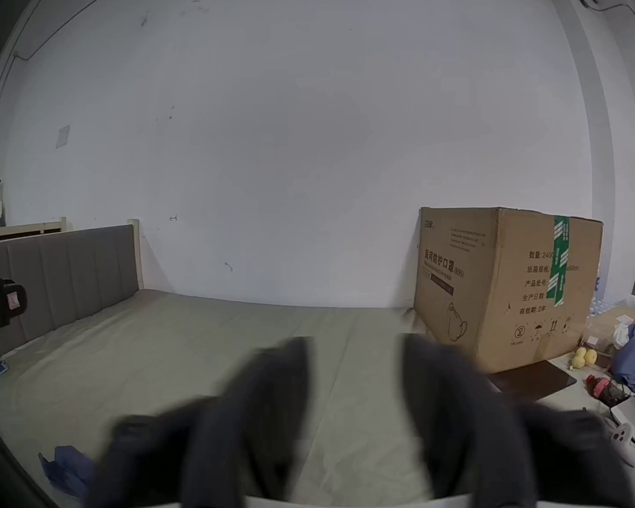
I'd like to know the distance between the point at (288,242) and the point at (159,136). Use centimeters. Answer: 95.3 centimeters
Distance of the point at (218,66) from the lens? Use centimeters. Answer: 101.8 centimeters
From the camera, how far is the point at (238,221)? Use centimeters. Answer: 115.0 centimeters
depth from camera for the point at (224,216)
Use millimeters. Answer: 1151 millimeters
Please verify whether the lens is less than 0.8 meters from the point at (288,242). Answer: no
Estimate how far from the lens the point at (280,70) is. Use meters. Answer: 1.003 meters
